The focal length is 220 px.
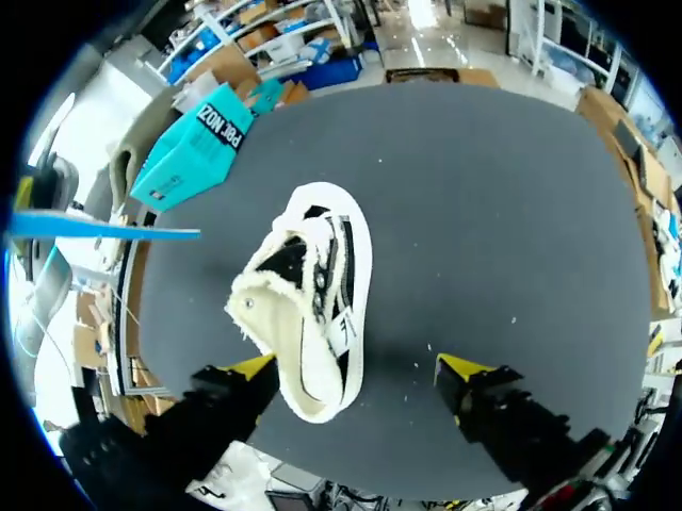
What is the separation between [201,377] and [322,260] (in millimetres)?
134

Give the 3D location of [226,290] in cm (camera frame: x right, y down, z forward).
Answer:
(-20.5, 2.8, 31.1)

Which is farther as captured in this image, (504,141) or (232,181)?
(232,181)

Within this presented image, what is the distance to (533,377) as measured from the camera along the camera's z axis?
0.541 feet

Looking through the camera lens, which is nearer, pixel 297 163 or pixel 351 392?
pixel 351 392

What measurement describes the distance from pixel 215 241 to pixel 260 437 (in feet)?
1.11

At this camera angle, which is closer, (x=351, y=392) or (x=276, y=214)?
(x=351, y=392)

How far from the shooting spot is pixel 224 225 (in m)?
0.35

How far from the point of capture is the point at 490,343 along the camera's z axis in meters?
0.19

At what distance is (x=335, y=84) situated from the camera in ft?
5.23

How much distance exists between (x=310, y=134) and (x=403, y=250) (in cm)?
28.1

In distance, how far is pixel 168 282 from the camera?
385mm

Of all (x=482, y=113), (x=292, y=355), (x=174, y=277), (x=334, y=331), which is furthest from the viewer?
(x=174, y=277)

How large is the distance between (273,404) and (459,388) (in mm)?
260

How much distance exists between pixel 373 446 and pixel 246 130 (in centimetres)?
65.9

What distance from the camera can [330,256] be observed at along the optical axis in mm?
201

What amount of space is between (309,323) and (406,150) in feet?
0.86

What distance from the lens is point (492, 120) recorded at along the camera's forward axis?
0.825 feet

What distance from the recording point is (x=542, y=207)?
0.20m

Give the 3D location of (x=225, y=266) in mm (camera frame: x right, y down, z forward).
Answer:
(-214, -9, 324)

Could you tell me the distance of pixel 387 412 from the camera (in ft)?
0.68

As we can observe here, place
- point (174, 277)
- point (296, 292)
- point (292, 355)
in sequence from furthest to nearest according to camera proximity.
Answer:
point (174, 277) → point (292, 355) → point (296, 292)

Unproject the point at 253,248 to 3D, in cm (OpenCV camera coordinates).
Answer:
(-15.5, -3.6, 31.1)
